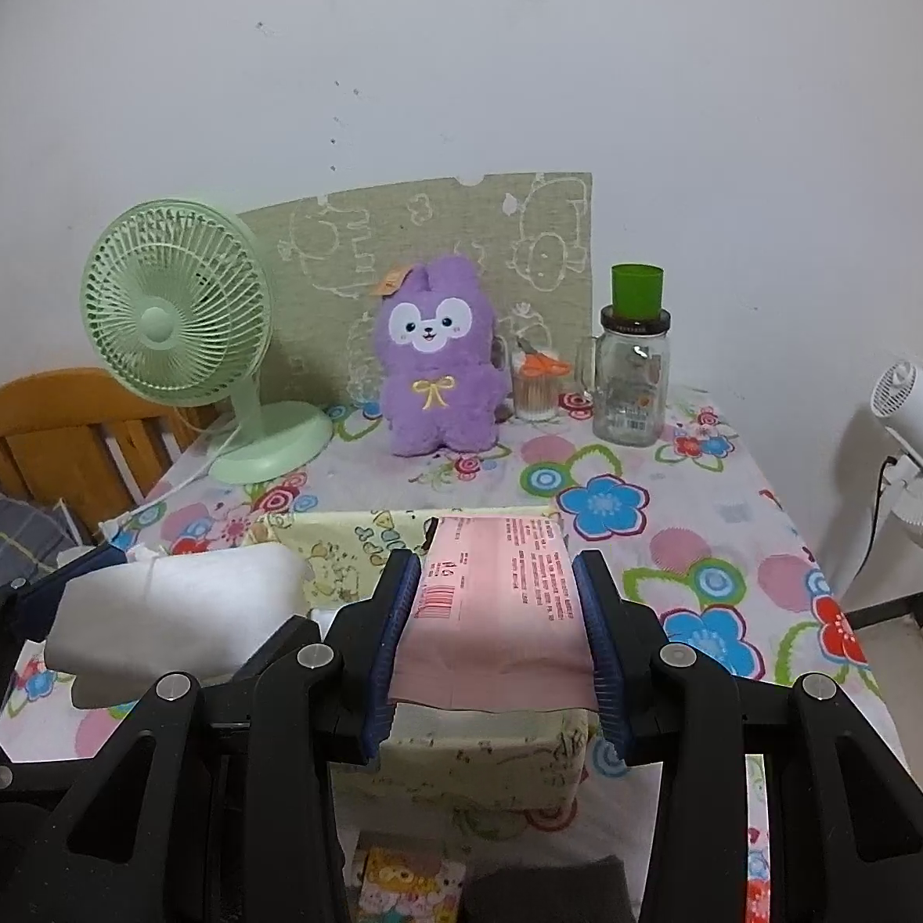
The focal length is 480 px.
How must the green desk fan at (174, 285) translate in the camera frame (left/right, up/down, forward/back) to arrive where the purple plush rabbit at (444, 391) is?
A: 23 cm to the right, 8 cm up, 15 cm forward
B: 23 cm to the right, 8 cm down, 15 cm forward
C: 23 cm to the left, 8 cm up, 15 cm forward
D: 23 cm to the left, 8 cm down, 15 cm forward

B

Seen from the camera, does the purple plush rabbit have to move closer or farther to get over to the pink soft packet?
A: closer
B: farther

A

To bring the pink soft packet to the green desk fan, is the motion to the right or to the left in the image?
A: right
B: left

B

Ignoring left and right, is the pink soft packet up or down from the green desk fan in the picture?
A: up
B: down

B

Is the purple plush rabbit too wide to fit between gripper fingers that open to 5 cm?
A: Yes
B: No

A

